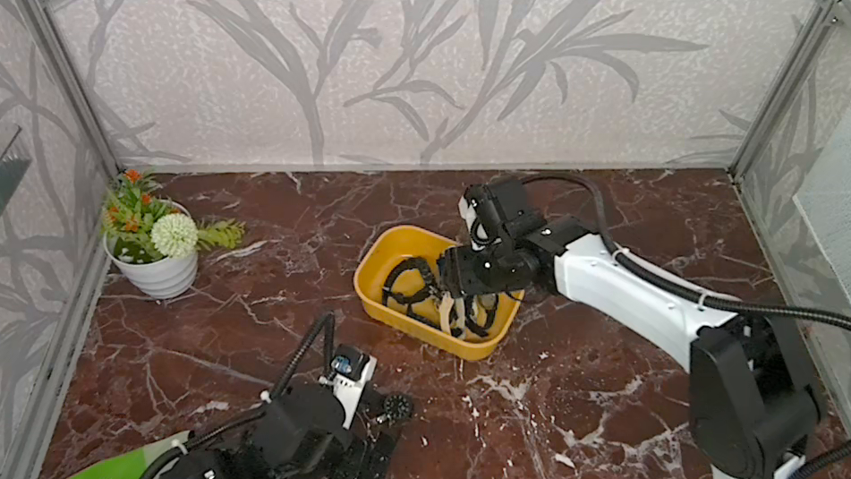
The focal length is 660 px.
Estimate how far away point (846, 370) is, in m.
0.996
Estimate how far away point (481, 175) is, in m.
1.235
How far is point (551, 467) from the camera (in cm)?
88.4
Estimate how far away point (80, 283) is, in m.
1.127
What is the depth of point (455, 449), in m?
0.900
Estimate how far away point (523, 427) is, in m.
0.918
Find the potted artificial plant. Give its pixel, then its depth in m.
(151, 241), 0.941 m
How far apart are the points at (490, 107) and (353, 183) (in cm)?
28.3
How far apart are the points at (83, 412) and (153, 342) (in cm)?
13.3
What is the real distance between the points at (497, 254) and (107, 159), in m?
0.797
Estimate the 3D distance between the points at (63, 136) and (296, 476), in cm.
80.3
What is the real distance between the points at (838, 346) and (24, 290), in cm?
124.7
